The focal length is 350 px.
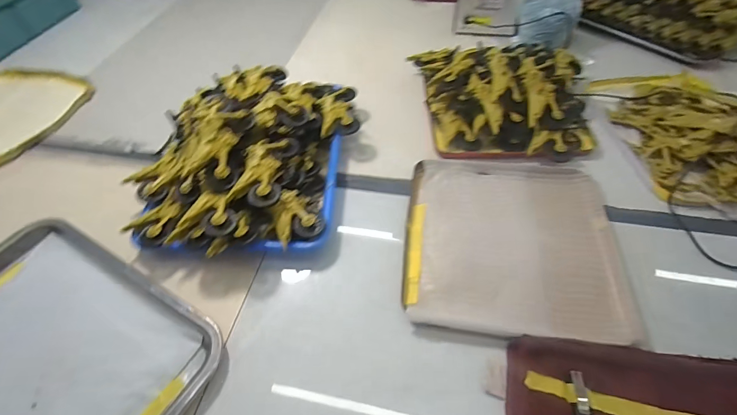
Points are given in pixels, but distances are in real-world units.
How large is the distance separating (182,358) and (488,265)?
349mm

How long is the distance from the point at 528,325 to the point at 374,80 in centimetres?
51.1

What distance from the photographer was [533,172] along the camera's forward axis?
500mm

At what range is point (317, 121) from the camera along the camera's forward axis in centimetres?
53.2

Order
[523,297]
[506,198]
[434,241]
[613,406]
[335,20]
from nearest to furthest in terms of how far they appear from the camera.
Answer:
[613,406]
[523,297]
[434,241]
[506,198]
[335,20]

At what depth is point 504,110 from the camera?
20.30 inches

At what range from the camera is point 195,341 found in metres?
0.38

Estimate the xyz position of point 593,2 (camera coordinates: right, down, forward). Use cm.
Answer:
(46.2, -42.1, 72.7)

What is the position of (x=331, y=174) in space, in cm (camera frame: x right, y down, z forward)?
(-5.1, -4.5, 49.2)

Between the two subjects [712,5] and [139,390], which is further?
[712,5]

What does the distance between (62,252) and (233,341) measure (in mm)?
273

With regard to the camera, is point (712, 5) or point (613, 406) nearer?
point (613, 406)

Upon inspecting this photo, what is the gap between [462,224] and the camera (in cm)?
45.8

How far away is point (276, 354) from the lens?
0.37 m

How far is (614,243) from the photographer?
16.85 inches

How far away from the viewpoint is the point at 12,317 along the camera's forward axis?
1.308 feet

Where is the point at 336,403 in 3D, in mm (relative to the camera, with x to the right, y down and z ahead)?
(-30, 185, 335)

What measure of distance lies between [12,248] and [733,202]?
89.6 cm

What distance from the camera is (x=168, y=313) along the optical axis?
395 mm

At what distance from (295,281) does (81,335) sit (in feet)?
0.77

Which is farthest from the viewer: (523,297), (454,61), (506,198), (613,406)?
(454,61)

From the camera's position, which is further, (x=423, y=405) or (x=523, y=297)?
(x=523, y=297)

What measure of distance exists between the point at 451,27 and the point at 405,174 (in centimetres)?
41.9
